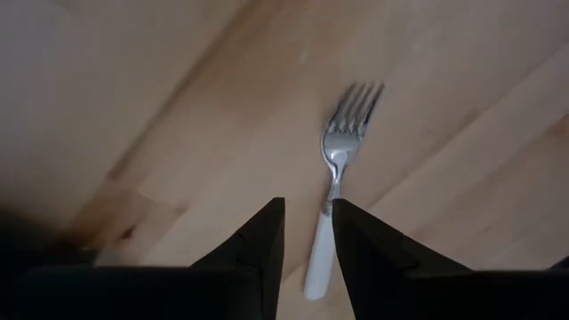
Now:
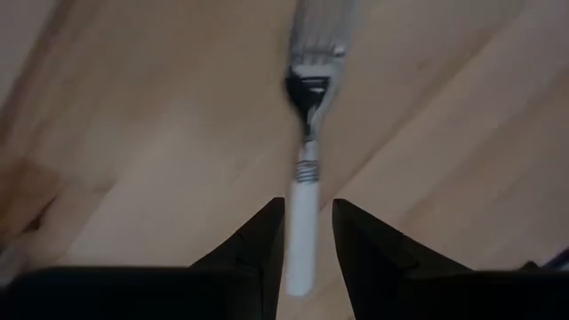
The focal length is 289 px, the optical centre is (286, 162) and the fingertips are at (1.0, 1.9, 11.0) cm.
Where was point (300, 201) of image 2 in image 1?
[324, 227]
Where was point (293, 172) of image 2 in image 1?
[322, 207]
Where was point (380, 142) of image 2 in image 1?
[390, 187]
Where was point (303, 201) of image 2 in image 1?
[328, 229]
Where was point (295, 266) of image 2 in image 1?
[313, 273]
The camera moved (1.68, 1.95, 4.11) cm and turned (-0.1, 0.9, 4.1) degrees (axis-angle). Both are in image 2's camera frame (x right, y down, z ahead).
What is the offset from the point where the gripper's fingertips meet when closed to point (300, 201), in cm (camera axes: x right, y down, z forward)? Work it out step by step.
Match in image 1: (324, 227)
Lens distortion: small
Corrected for the turn = (324, 227) rotated by (0.1, -0.9, -4.1) degrees = (324, 224)
Disparity in x = 324 - 300 = 24 px
Pixels from centre = 324 - 286 = 38 px
Depth = (focal length · move right - pixels from centre · move ahead) / disparity = (289 · 1.68 - 38 · 4.11) / 24 = (485.52 - 156.18) / 24 = 329.34 / 24 = 13.7 cm
Right of the camera = (x - centre x) · depth / focal length = (300 - 286) · 13.7 / 289 = 0.7 cm
Down from the camera = (y - centre y) · depth / focal length = (201 - 162) · 13.7 / 289 = 1.8 cm
From the fingertips = (right, down, depth) - fingertips = (0.7, 1.8, 13.7) - (1.0, 1.9, 11.0) = (-0.3, -0.1, 2.7) cm
Between the fingers? no
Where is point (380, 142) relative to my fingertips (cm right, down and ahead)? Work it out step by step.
Match in image 1: (390, 187)
Lens distortion: small
Corrected for the turn = (390, 187) rotated by (0.1, -0.9, -4.1) degrees = (386, 179)
Disparity in y = 179 - 142 = 37 px
Pixels from centre = 179 - 162 = 17 px
Depth = (focal length · move down - pixels from centre · move ahead) / disparity = (289 · 1.95 - 17 · 4.11) / 37 = (563.55 - 69.87) / 37 = 493.68 / 37 = 13.3 cm
Right of the camera = (x - centre x) · depth / focal length = (380 - 286) · 13.3 / 289 = 4.3 cm
Down from the camera = (y - centre y) · depth / focal length = (142 - 162) · 13.3 / 289 = -0.9 cm
From the fingertips = (right, down, depth) - fingertips = (4.3, -0.9, 13.3) - (1.0, 1.9, 11.0) = (3.3, -2.8, 2.3) cm
Between the fingers? no
